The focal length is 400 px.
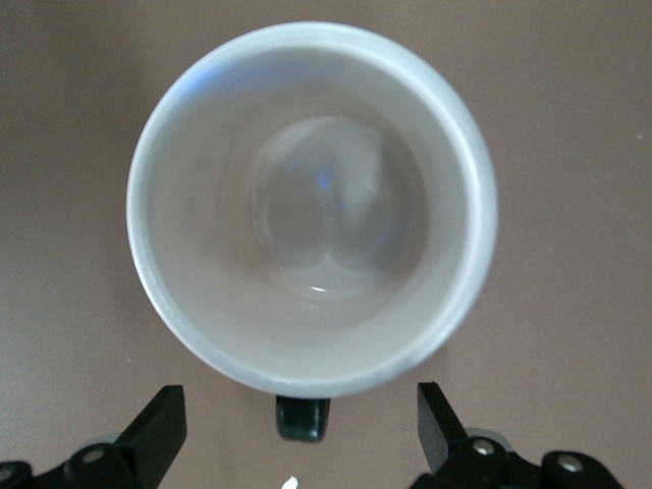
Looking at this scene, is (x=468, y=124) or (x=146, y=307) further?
(x=146, y=307)

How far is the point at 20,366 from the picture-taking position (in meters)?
0.206

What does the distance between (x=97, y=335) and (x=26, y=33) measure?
149 mm

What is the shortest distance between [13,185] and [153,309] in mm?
93

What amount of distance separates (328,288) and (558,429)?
131mm

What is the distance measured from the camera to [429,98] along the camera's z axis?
99mm

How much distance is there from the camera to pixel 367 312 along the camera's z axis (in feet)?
0.482

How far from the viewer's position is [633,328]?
181 mm

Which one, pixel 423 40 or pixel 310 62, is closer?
pixel 310 62

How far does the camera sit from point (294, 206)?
18.6cm

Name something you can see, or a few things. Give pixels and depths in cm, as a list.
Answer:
- mug (311,204): 18.5 cm

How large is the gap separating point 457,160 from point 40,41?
204 mm

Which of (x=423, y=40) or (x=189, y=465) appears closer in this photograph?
(x=423, y=40)

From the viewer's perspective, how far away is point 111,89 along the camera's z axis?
7.31 inches

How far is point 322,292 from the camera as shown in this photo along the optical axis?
185mm

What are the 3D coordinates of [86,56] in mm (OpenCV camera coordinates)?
(-115, -90, 185)

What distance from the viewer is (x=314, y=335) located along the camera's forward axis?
0.124 meters

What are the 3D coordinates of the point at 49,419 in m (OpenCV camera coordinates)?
(-0.149, 0.092, 0.208)
